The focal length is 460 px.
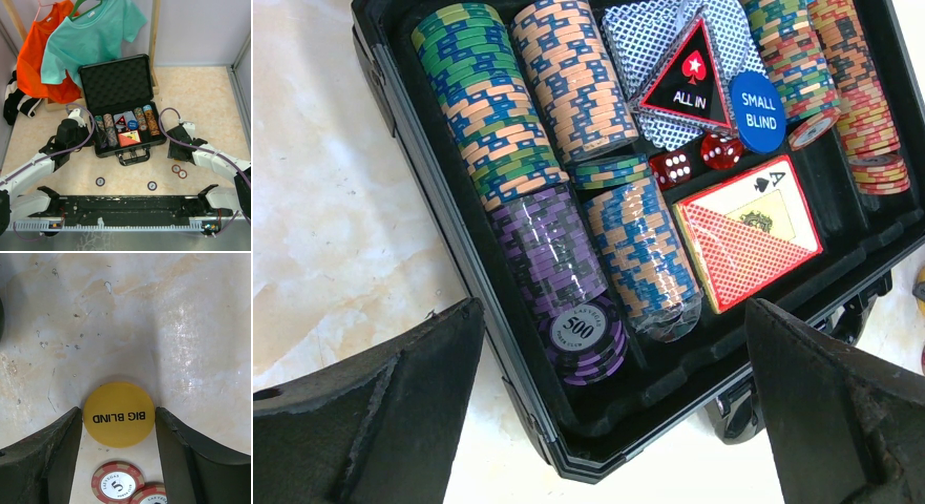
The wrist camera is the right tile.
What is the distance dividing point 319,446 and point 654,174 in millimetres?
199

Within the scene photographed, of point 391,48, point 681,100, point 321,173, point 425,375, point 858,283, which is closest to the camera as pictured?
point 425,375

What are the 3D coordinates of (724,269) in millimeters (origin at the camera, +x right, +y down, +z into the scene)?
(74, 9, 245)

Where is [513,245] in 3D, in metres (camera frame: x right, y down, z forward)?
(-0.031, -0.003, 0.191)

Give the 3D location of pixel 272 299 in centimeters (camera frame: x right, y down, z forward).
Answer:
(-12.9, 1.9, 19.0)

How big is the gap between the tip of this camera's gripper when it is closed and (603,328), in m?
0.056

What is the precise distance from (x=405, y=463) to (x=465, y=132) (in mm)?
130

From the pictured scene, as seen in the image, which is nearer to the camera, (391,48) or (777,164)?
(391,48)

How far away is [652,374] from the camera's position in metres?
0.218

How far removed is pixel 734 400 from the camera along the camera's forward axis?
8.94 inches

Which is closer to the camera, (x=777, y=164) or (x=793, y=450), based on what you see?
(x=793, y=450)

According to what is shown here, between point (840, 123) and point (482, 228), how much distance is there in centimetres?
24.7

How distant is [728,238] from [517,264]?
121 millimetres

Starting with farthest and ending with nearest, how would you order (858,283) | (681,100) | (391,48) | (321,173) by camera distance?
(858,283)
(681,100)
(321,173)
(391,48)

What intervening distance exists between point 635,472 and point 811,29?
27.7 centimetres

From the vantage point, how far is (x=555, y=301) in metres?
0.192

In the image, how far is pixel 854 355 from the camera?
0.094m

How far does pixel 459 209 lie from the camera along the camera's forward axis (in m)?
0.173

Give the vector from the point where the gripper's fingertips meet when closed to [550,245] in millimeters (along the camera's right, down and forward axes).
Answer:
(-24, -22, 41)

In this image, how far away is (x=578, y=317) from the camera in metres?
0.200

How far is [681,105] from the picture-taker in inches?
9.21

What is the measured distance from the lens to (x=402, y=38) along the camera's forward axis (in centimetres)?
18.3

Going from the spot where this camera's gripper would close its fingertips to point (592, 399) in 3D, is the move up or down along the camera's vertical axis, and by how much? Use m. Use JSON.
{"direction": "down", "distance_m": 0.048}

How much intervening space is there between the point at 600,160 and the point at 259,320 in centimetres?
15.9

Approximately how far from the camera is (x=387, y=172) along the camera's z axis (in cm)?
21.0

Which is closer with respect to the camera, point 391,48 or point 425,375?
point 425,375

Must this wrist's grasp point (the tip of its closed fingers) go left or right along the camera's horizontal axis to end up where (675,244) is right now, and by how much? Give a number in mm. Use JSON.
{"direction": "right", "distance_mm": 33}
